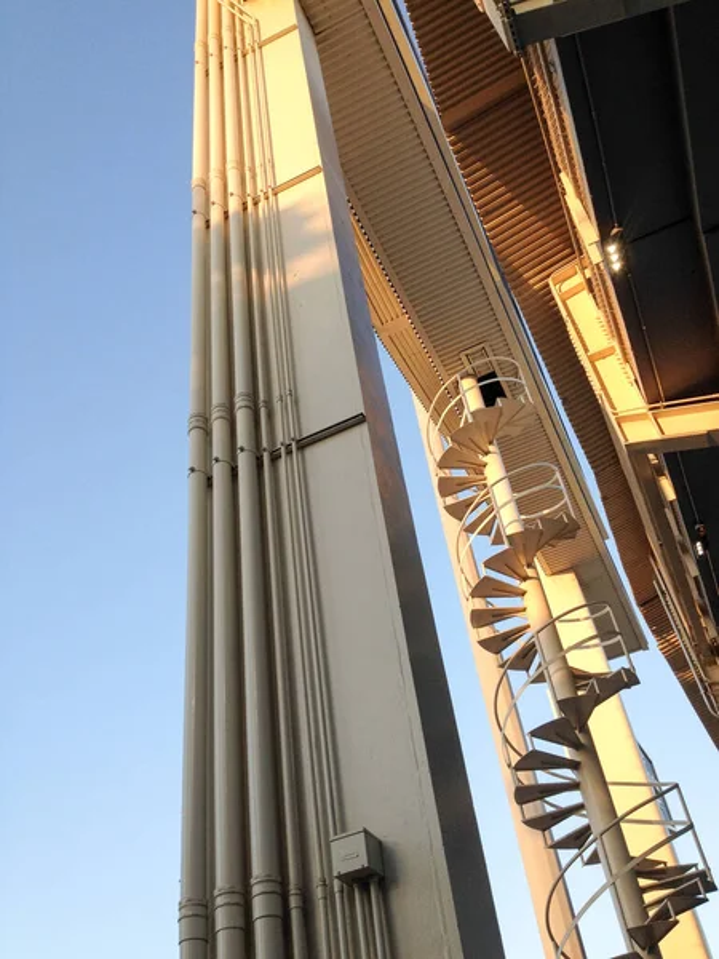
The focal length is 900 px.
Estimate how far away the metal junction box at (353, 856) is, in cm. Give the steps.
Opposite edges: (357, 830), (357, 882)
Actual size: about 24.7 cm
Apparent size = 882 - 830 = 52 px
Depth = focal length * actual size / apparent size = 900 * 24.7 / 52 = 427.5 cm
